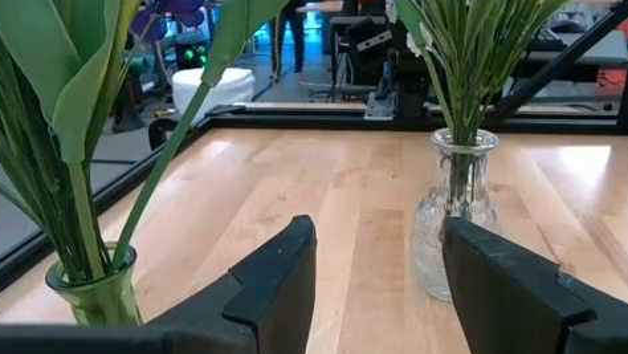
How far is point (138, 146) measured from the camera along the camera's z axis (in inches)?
129.35

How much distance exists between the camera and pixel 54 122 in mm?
171

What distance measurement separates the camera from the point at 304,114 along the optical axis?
0.831 m

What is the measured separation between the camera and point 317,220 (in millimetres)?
478

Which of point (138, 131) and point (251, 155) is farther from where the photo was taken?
point (138, 131)

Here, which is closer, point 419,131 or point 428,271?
point 428,271

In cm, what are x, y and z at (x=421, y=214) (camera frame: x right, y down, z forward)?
(9.1, 3.1, 35.6)

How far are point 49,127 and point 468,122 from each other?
23.9 cm

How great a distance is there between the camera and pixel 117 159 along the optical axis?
308.3cm

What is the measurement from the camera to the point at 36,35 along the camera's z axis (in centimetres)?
16.0

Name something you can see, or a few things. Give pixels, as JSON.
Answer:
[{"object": "slim green glass vase", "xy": [94, 300]}, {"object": "clear ribbed vase", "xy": [455, 212]}]

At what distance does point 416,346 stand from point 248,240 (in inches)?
8.20

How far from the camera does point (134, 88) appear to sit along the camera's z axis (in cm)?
387.8

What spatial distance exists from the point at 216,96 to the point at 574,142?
6.655 ft

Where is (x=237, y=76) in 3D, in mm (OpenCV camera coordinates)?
(-437, -585, 2521)

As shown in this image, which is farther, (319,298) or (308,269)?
(319,298)

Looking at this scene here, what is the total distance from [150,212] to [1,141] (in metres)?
0.339

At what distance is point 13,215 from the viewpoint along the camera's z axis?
2.359m
